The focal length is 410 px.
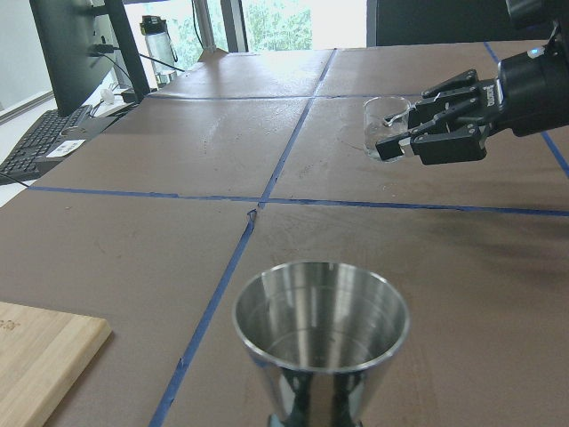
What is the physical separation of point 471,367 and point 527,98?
0.237 metres

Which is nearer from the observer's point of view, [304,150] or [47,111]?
[304,150]

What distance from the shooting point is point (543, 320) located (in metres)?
0.361

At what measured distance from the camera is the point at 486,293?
394mm

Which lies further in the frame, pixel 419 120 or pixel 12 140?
pixel 12 140

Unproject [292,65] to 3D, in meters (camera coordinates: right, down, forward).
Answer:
(0.021, -0.398, 1.095)

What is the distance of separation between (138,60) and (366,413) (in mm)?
983

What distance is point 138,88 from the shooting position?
1055 mm

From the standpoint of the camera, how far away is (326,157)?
2.130 ft

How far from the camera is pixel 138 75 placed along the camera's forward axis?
3.396ft

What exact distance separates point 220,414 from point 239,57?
109.6 cm

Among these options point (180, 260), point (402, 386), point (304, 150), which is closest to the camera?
point (402, 386)

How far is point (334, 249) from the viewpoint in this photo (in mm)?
469

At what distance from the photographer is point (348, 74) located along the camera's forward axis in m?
0.982

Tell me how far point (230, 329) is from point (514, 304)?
0.862 feet

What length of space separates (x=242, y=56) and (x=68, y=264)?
2.999 ft

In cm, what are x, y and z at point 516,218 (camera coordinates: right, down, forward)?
(26.9, 0.3, 48.0)

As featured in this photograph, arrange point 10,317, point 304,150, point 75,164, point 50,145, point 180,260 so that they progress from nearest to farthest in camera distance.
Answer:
point 10,317, point 180,260, point 304,150, point 75,164, point 50,145

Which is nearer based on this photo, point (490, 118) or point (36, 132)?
point (490, 118)

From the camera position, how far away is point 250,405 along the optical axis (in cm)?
32.5

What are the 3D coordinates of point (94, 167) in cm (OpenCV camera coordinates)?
(-32.5, -8.2, 70.5)

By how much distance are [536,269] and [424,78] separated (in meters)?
0.610

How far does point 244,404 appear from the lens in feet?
1.071
